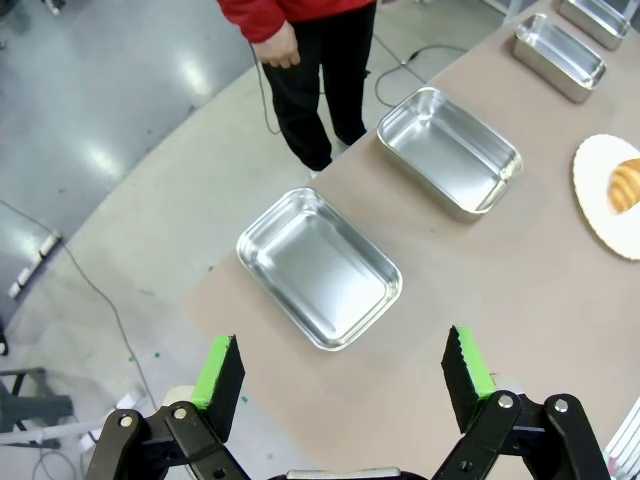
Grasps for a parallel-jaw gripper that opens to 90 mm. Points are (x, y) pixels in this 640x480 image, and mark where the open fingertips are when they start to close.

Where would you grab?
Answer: [[338, 251], [369, 223]]

